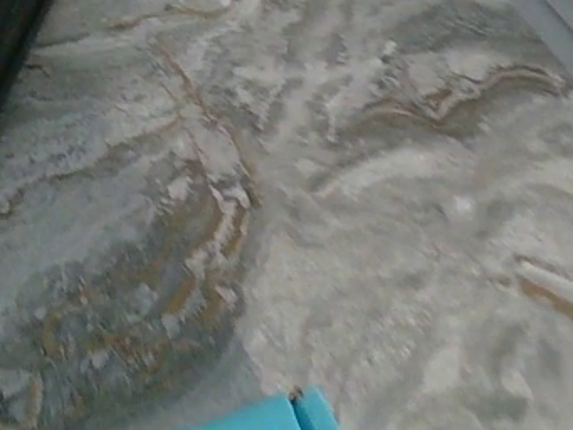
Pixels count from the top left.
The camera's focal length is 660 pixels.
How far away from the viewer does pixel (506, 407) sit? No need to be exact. approx. 17 centimeters
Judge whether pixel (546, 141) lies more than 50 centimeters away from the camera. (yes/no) no
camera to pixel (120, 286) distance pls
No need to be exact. approx. 18 centimeters
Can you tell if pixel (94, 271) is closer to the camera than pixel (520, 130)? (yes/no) yes
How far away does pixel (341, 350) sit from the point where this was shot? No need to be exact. approx. 18 centimeters
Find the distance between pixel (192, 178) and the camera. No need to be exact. approx. 20 centimeters
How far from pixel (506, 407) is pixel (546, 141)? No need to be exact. approx. 10 centimeters
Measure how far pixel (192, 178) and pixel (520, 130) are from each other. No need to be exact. approx. 11 centimeters
